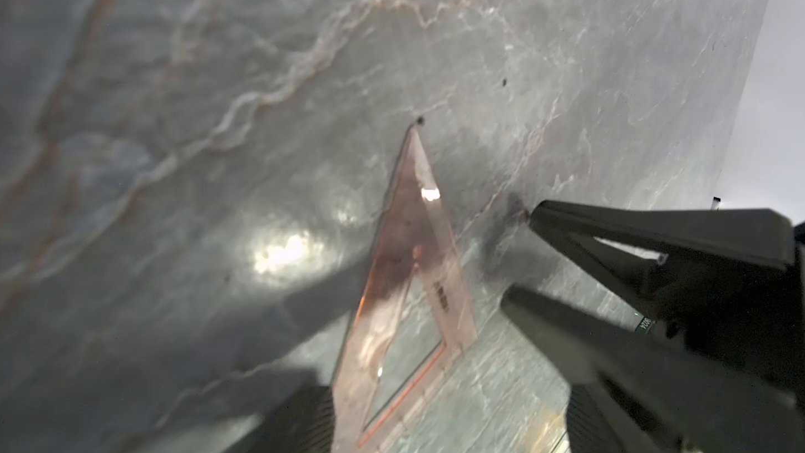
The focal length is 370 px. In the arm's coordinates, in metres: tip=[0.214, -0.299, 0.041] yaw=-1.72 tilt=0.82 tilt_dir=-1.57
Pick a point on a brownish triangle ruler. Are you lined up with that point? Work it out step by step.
Brownish triangle ruler: pixel (406, 291)
Going straight down, the gripper lands at: (385, 355)
Offset right in the image ≈ 0.009 m
Offset up in the image ≈ 0.016 m
Image right, in the arm's axes = (cos(yaw), sin(yaw)) = (cos(-1.72), sin(-1.72)) = (-0.149, -0.989)
Image up, in the arm's axes = (-sin(yaw), cos(yaw)) = (0.989, -0.149)
Move = offset right × image right + offset up × image up = 0.009 × (-0.149, -0.989) + 0.016 × (0.989, -0.149) = (0.014, -0.011) m
Goal = tip + move = (0.214, -0.299) + (0.014, -0.011) = (0.228, -0.310) m
Distance to move = √(0.014² + (-0.011)²) = 0.018 m
Lined up (within 0.02 m)? 0.018 < 0.02, so yes
